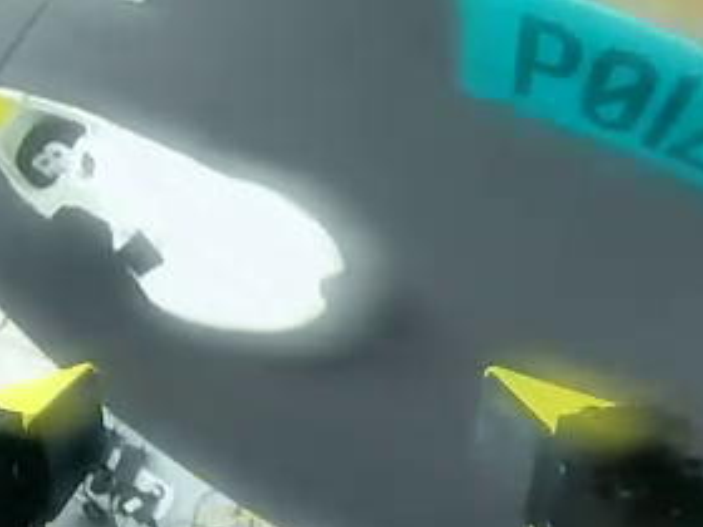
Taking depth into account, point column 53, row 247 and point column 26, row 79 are 10.2 in apart.
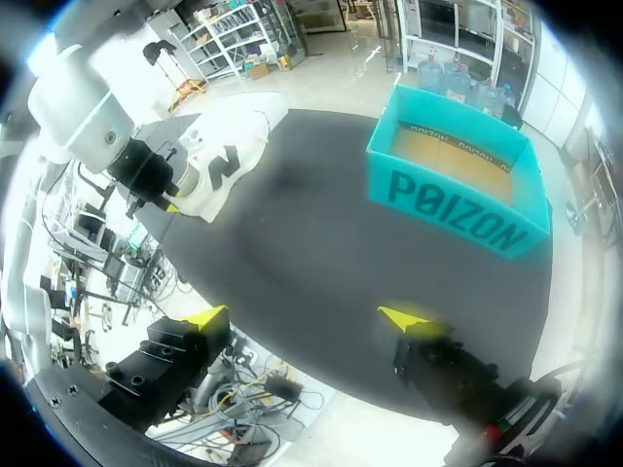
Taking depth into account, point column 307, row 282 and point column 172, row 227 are 20.8 in apart.
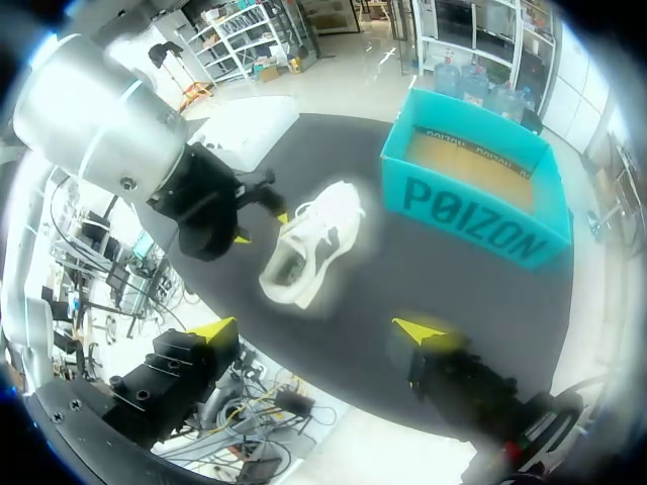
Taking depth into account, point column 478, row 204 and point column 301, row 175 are 17.1 in apart.
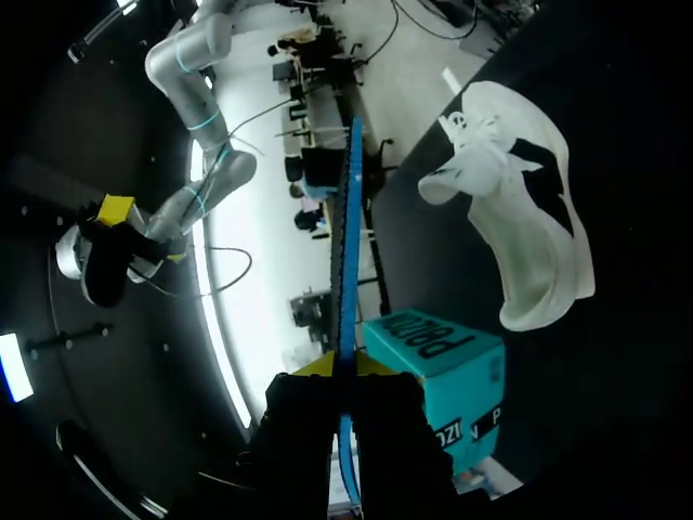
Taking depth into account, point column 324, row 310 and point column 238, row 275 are 53.1 in apart.
